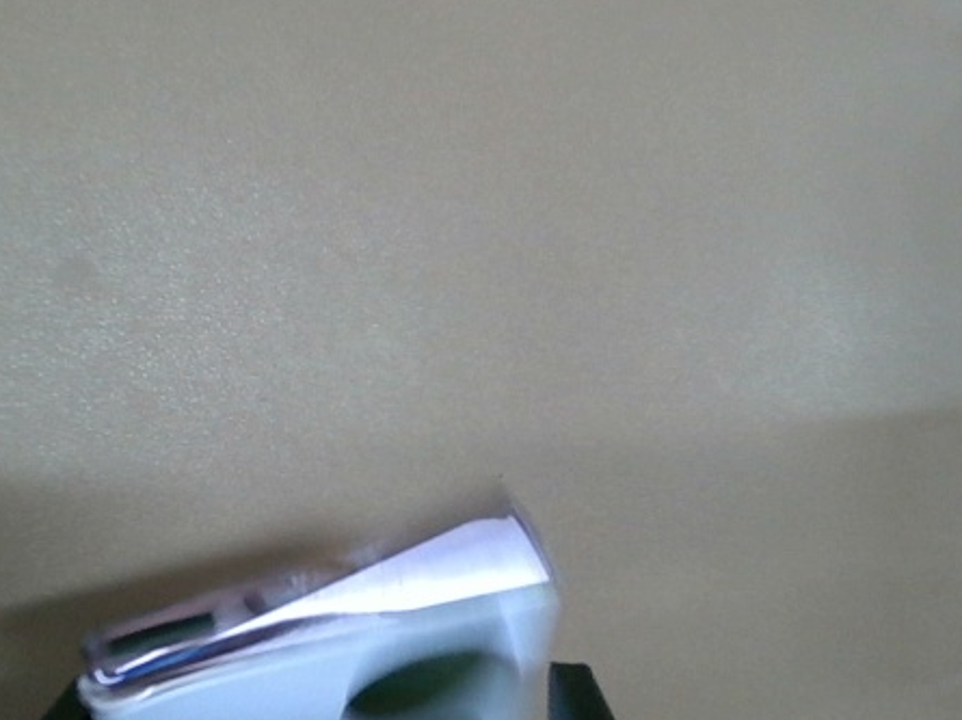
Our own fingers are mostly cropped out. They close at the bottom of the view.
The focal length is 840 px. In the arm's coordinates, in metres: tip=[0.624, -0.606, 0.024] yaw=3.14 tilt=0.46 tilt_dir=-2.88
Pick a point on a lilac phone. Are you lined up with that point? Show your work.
Lilac phone: pixel (321, 714)
Where the gripper would land: (339, 693)
Gap right in the image ≈ -0.011 m
Gap up in the image ≈ 0.004 m
Image right, in the arm's axes = (cos(yaw), sin(yaw)) = (cos(3.14), sin(3.14)) = (-1.000, 0.002)
Image up, in the arm's axes = (-sin(yaw), cos(yaw)) = (-0.002, -1.000)
Move = gap right * image right + gap up * image up = -0.011 * (-1.000, 0.002) + 0.004 * (-0.002, -1.000) = (0.011, -0.004) m
Target = tip + move = (0.624, -0.606) + (0.011, -0.004) = (0.635, -0.610) m
Length of the move = sqrt(0.011^2 + (-0.004)^2) = 0.012 m
Lined up (within 0.02 m)? 0.012 < 0.02, so yes
